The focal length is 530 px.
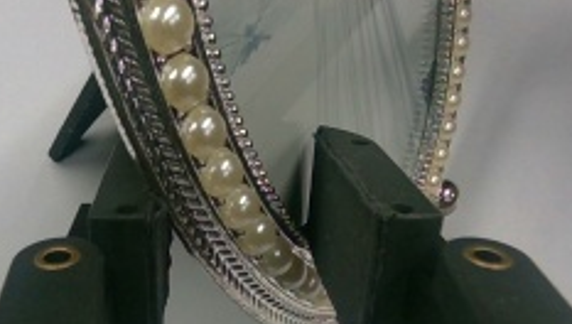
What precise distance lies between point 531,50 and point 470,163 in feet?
0.249

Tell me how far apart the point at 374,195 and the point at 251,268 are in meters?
0.025

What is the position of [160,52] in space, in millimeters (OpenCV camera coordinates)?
(-18, -16, 76)

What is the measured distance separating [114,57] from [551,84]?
8.13 inches

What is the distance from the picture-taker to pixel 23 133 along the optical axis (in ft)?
0.627

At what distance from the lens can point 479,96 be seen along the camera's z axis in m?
0.227

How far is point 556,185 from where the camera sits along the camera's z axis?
200 mm

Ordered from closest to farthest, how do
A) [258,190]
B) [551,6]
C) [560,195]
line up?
[258,190] < [560,195] < [551,6]

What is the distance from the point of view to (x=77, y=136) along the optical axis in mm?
184

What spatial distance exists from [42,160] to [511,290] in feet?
0.533

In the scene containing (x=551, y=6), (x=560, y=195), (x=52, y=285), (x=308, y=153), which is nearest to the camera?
(x=52, y=285)

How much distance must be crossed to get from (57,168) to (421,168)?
123mm

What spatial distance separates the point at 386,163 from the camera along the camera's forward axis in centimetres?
9.9

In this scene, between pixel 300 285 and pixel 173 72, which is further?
pixel 300 285

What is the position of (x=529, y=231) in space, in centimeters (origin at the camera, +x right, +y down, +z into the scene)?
(7.9, 2.3, 18.7)

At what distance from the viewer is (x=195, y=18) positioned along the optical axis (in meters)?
0.078

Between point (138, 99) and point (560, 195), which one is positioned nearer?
point (138, 99)

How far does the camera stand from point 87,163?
185 millimetres

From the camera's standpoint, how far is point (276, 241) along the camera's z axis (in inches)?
3.73

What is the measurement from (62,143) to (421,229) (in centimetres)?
14.2

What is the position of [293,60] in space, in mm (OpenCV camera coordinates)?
(1, -19, 106)

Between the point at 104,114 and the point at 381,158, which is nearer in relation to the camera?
the point at 381,158

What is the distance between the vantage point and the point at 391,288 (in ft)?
0.268
